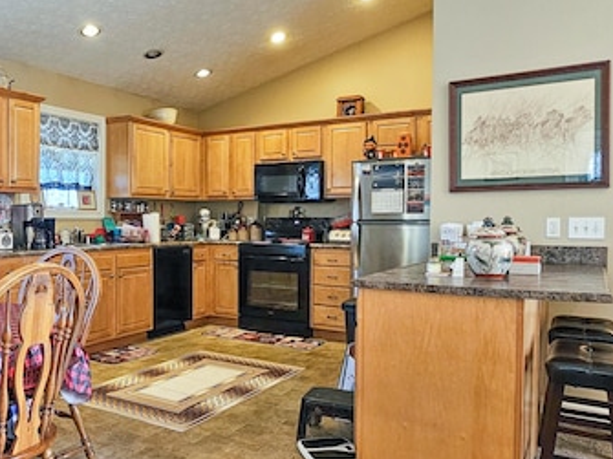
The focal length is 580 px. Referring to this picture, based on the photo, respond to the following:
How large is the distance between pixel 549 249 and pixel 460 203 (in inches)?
20.7

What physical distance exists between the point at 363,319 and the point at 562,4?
213 centimetres

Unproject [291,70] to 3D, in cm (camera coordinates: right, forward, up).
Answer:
(-19, 646, 175)

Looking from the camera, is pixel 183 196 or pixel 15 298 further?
pixel 183 196

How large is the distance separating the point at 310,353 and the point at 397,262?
1.06m

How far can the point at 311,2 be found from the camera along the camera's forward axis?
4994 millimetres

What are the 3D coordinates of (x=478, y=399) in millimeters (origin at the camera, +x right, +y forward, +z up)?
(625, 2341, -641)

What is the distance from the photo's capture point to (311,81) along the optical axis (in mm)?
6393

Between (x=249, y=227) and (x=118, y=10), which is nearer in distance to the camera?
(x=118, y=10)

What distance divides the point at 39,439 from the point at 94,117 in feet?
14.0

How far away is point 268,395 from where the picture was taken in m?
3.74

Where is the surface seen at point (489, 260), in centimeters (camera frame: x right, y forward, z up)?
(74, 261, -13)

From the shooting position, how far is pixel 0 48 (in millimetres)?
4270

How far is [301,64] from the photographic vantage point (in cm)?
638

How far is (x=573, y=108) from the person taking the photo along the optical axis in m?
3.41

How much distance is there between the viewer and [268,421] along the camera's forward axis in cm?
327

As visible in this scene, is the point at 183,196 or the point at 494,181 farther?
the point at 183,196

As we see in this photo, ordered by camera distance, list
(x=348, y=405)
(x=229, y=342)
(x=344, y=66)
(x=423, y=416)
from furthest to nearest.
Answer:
(x=344, y=66) → (x=229, y=342) → (x=348, y=405) → (x=423, y=416)

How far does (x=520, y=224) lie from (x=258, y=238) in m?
3.39

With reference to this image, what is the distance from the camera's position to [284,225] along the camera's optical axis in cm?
632

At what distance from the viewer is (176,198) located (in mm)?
6233

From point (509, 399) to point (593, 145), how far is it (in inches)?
67.0

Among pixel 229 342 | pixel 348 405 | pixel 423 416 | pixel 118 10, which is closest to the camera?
pixel 423 416
